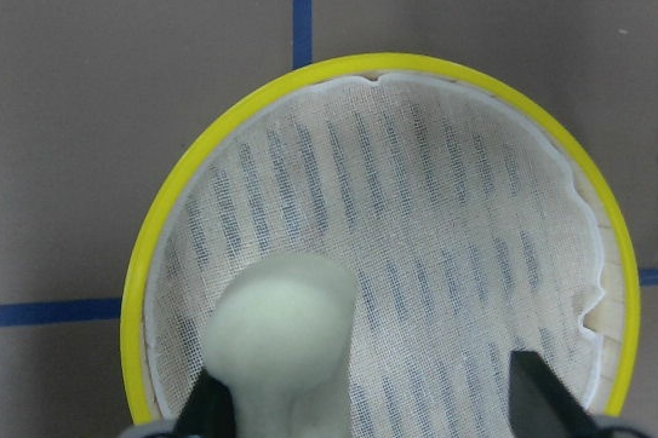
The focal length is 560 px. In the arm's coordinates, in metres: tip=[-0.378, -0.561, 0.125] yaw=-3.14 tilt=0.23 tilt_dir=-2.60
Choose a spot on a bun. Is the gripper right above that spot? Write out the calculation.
Bun: at (285, 346)
Where the gripper would land: (354, 355)
Offset right in the image: about -0.024 m
Offset up in the image: about 0.008 m
Image right, in the arm's axes = (cos(yaw), sin(yaw)) = (cos(-3.14), sin(-3.14)) = (-1.000, -0.002)
Image up, in the arm's axes = (-sin(yaw), cos(yaw)) = (0.002, -1.000)
Move = offset right * image right + offset up * image up = -0.024 * (-1.000, -0.002) + 0.008 * (0.002, -1.000) = (0.024, -0.008) m
New position = tip + move = (-0.378, -0.561) + (0.024, -0.008) = (-0.354, -0.569) m
Length of the move = sqrt(0.024^2 + (-0.008)^2) = 0.025 m
Lined up (within 0.02 m)? 0.025 >= 0.02, so no
